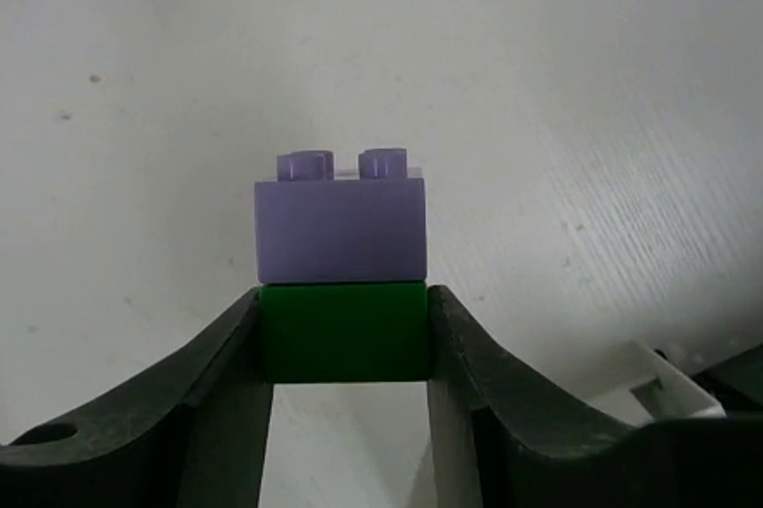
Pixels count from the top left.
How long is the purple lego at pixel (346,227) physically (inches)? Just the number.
1.2
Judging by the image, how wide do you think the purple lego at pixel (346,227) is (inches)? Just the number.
0.8
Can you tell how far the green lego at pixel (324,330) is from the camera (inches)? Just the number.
5.1
